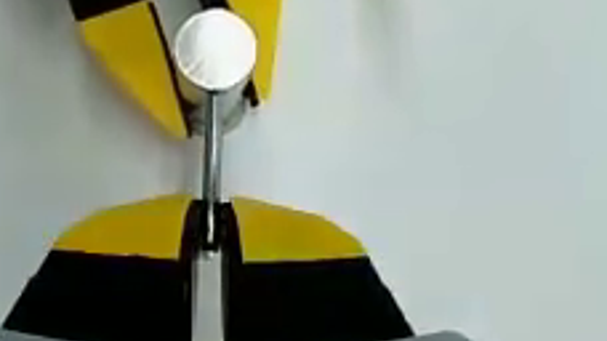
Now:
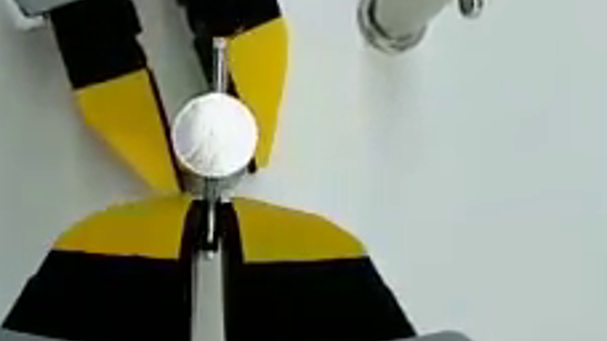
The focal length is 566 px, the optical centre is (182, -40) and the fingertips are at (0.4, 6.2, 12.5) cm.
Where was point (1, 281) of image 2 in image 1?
[4, 278]
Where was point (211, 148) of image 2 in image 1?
[213, 59]
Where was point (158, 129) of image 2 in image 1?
[160, 60]
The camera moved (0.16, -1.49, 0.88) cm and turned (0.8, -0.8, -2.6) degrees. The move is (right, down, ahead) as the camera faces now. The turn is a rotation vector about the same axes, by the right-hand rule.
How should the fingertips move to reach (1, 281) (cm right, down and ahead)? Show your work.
In image 1: (4, 278)
Lens distortion: too large to triangulate
Depth: about 15.8 cm
Right of the camera: about -6.0 cm
Down from the camera: about 10.6 cm
From the fingertips = (right, down, depth) - fingertips = (-6.0, 10.6, 15.8) - (0.4, 6.2, 12.5) = (-6.4, 4.4, 3.3) cm
Would closing now pinch that exact spot? no
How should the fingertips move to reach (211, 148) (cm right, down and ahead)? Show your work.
In image 1: (213, 59)
Lens distortion: small
With the camera's turn undone = (213, 59) rotated by (-0.8, 0.8, 2.6) degrees = (216, 69)
Parallax in y = 69 - 148 = -79 px
Pixels from centre = 69 - (-40) = 109 px
Depth = (focal length * move down - pixels from centre * move ahead) / parallax = (566 * (-1.49) - 109 * 0.88) / (-79) = (-843.34 - 95.92) / (-79) = -939.26 / (-79) = 11.9 cm
Right of the camera = (x - centre x) * depth / focal length = (211 - 182) * 11.9 / 566 = 0.6 cm
Down from the camera = (y - centre y) * depth / focal length = (148 - (-40)) * 11.9 / 566 = 4.0 cm
From the fingertips = (right, down, depth) - fingertips = (0.6, 4.0, 11.9) - (0.4, 6.2, 12.5) = (0.2, -2.2, -0.6) cm
Would closing now pinch that exact spot? no
